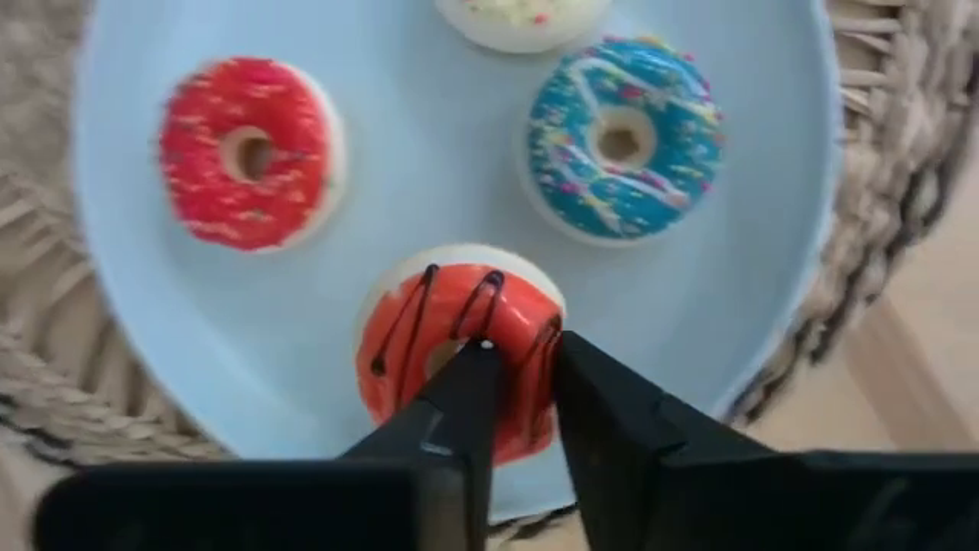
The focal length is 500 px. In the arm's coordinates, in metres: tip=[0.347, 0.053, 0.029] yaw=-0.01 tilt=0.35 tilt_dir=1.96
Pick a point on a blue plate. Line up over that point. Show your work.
Blue plate: at (236, 319)
Going straight down, the gripper lands at: (534, 356)
Offset right in the picture: about -0.086 m
Offset up in the picture: about 0.003 m
Picture right, in the arm's axes = (cos(yaw), sin(yaw)) = (cos(-0.01), sin(-0.01)) = (1.000, -0.010)
Picture up, in the arm's axes = (-sin(yaw), cos(yaw)) = (0.010, 1.000)
Move = offset right * picture right + offset up * picture up = -0.086 * (1.000, -0.010) + 0.003 * (0.010, 1.000) = (-0.086, 0.004) m
New position = tip + move = (0.347, 0.053) + (-0.086, 0.004) = (0.261, 0.057) m
Distance to move = sqrt((-0.086)^2 + 0.004^2) = 0.086 m
Lined up to begin with (within 0.02 m)? 0.086 >= 0.02, so no
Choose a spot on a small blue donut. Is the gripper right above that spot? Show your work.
Small blue donut: at (623, 138)
Going straight down, the gripper lands at: (534, 356)
Offset right in the picture: about 0.020 m
Offset up in the picture: about 0.050 m
Picture right, in the arm's axes = (cos(yaw), sin(yaw)) = (cos(-0.01), sin(-0.01)) = (1.000, -0.010)
Picture up, in the arm's axes = (-sin(yaw), cos(yaw)) = (0.010, 1.000)
Move = offset right * picture right + offset up * picture up = 0.020 * (1.000, -0.010) + 0.050 * (0.010, 1.000) = (0.021, 0.050) m
New position = tip + move = (0.347, 0.053) + (0.021, 0.050) = (0.368, 0.103) m
Distance to move = sqrt(0.021^2 + 0.050^2) = 0.054 m
Lined up (within 0.02 m)? 0.054 >= 0.02, so no
